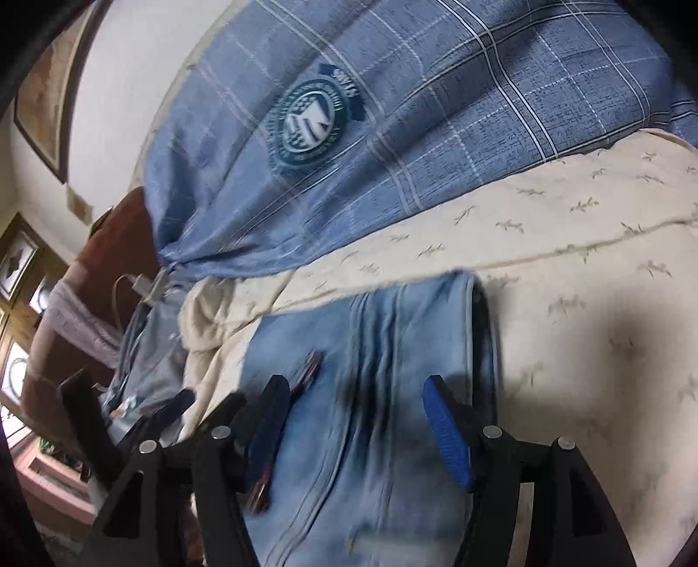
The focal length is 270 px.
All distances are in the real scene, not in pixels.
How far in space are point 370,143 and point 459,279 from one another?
0.670 ft

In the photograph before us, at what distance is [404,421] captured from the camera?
0.400 ft

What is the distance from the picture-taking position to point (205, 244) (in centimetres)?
41.5

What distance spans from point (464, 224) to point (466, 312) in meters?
0.132

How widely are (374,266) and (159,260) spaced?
0.583 m

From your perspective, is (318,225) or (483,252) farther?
(318,225)

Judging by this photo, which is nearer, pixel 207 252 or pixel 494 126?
pixel 494 126

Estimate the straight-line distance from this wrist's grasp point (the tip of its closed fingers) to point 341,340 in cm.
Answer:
3.2

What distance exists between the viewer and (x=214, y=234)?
39.6 centimetres

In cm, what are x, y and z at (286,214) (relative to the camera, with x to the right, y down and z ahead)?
(-9.7, -13.5, 36.4)

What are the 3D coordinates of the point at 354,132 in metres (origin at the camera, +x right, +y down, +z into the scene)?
(0.000, -0.204, 0.265)

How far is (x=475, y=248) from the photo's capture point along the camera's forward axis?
0.197m

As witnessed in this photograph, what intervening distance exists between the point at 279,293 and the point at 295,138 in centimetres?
22.4

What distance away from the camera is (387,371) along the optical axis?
13.4 centimetres

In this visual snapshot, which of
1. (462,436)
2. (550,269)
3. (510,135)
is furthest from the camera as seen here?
(510,135)

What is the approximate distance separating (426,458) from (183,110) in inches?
22.99

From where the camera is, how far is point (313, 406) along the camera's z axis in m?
0.147

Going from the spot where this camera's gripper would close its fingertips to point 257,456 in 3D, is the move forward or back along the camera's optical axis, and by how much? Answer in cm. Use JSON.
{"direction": "back", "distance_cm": 5.6}

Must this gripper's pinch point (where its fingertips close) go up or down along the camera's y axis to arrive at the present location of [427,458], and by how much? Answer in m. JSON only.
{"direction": "down", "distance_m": 0.035}

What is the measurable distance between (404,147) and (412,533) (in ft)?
1.025

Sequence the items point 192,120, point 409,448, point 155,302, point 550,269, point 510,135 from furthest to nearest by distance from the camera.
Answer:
point 155,302 → point 192,120 → point 510,135 → point 550,269 → point 409,448

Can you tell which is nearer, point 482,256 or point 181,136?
point 482,256

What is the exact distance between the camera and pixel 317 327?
0.570ft

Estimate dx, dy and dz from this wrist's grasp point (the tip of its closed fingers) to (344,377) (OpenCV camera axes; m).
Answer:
(-0.006, 0.002, 0.014)

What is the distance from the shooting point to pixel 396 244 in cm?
26.5

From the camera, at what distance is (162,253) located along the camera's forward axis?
48.7cm

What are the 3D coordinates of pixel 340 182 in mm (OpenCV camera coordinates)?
(-16, -145, 290)
